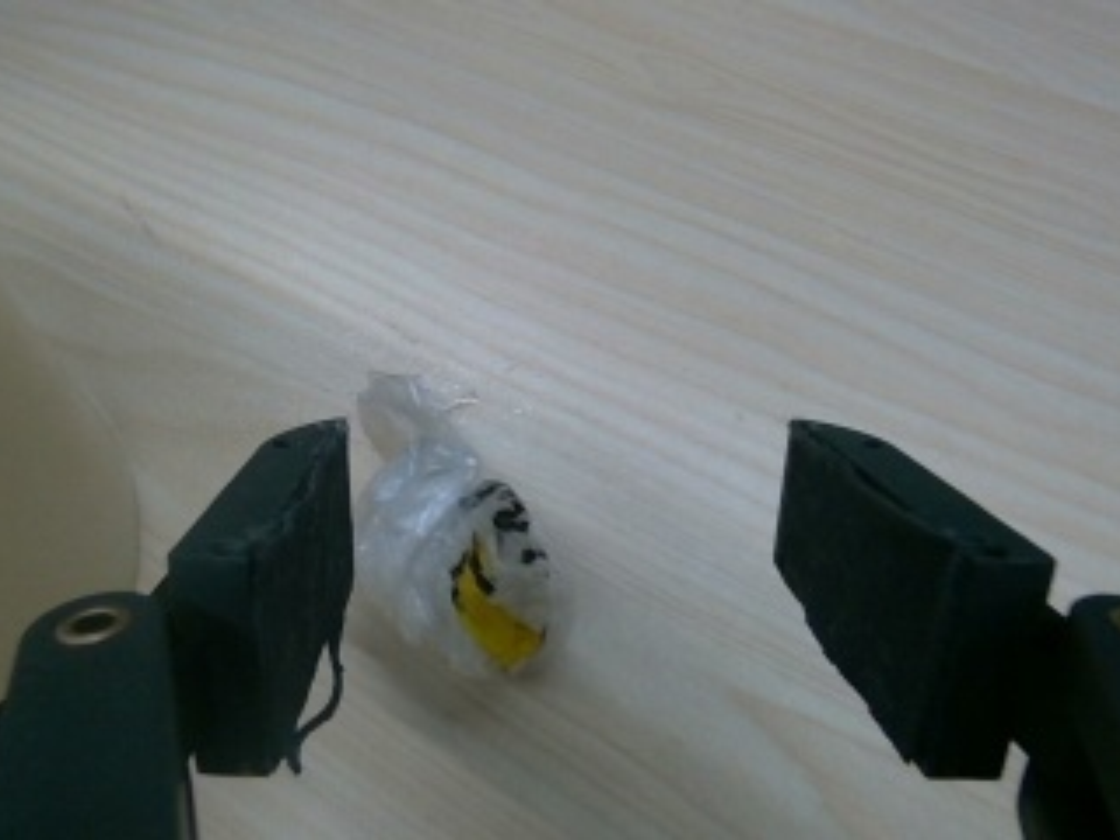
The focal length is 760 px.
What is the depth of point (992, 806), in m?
0.146
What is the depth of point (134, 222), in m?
0.218
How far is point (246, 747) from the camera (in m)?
0.070
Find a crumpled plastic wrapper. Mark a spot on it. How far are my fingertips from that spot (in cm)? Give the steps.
Where the fingertips would meet: at (559, 463), depth ≈ 11.2 cm
Crumpled plastic wrapper: at (456, 554), depth ≈ 13.6 cm
Forward = object depth - fingertip depth = 13.6 - 11.2 = 2.4 cm
Right of the fingertips ≈ -1.6 cm
Down from the fingertips ≈ 1.8 cm
Straight-line distance = √(forward² + right² + down²) = √(2.4² + (-1.6)² + 1.8²) = 3.4 cm
